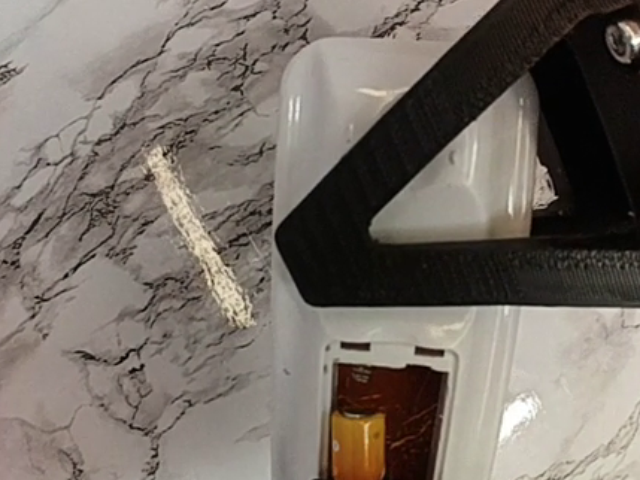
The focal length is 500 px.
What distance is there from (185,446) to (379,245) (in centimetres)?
14.1

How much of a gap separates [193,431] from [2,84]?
0.587 feet

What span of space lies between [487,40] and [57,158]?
18.9 cm

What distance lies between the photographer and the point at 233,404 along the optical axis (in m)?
0.185

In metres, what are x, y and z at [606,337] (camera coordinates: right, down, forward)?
(0.138, 0.048, 0.213)

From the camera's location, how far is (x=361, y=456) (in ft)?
0.280

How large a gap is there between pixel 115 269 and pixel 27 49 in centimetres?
11.9

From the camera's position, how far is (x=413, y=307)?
7.9cm

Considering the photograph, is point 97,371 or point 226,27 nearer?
point 97,371

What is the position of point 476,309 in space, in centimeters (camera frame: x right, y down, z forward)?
(2.7, 1.2, 8.5)

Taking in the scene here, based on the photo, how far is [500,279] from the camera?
7.4 centimetres

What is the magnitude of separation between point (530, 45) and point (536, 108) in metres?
0.022

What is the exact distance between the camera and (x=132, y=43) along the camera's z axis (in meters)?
0.211

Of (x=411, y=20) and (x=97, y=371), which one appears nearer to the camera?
(x=97, y=371)

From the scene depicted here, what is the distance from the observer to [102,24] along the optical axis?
21.2cm

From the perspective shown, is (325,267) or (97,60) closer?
(325,267)

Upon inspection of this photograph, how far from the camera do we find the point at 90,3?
0.213 m

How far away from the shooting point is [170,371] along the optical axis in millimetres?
185

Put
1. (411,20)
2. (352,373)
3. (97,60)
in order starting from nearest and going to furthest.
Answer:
(352,373), (97,60), (411,20)

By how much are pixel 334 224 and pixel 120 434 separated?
0.149 m

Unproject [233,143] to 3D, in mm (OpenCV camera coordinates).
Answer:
(-37, -40, 208)

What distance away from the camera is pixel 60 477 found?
16.9 centimetres

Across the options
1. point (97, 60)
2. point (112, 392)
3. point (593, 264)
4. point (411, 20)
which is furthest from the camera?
point (411, 20)
